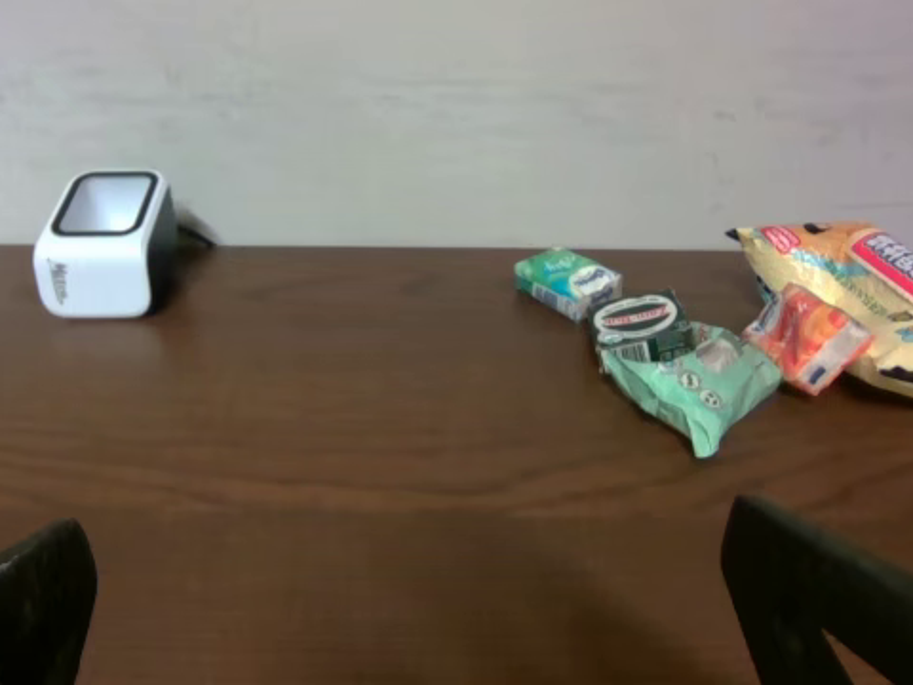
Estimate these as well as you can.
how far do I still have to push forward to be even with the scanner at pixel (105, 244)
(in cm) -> ~37.3 cm
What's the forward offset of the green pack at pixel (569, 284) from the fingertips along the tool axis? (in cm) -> ~40.6 cm
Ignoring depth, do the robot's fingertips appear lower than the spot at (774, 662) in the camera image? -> no
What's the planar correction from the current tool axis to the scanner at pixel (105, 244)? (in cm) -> left by 21.7 cm; down by 5.4 cm
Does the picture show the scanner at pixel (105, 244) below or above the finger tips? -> above
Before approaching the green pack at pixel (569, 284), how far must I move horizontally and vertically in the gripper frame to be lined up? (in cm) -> right by 14.0 cm; down by 9.7 cm
